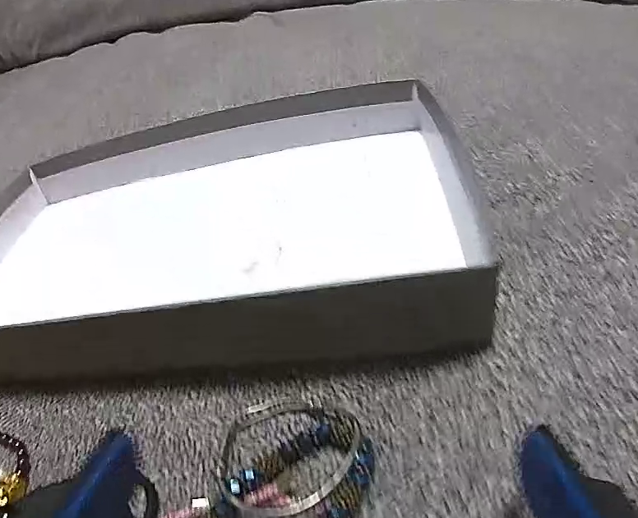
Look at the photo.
Of pixel (541, 202) and pixel (464, 58), which sits deeper in the scene?
[A] pixel (464, 58) [B] pixel (541, 202)

A

What depth does the camera see pixel (410, 374) at?
[A] 27.0 inches [B] 6.6 inches [C] 10.6 inches [D] 16.9 inches

B

How much distance separates the camera from pixel (51, 192)?
[A] 2.9 inches [B] 8.1 inches [C] 4.8 inches [D] 13.6 inches

D

